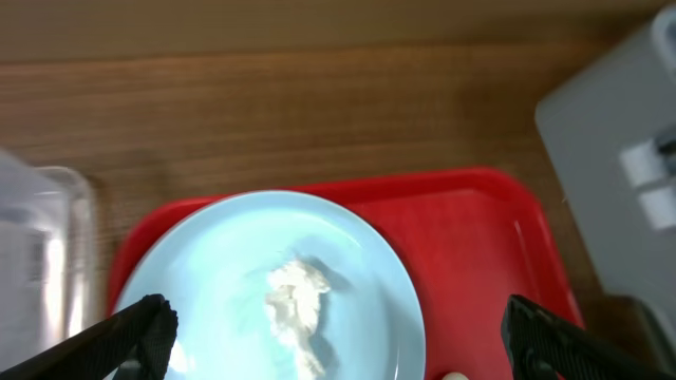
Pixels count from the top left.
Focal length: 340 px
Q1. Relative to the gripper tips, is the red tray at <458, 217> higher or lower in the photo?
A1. Higher.

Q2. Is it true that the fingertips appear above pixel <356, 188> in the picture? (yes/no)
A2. No.

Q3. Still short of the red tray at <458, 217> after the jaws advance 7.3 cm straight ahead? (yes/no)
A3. Yes.

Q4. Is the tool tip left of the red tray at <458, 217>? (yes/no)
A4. Yes.

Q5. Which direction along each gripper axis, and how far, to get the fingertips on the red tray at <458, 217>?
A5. 9.1 cm to the right, then 5.9 cm down, then 15.2 cm forward.

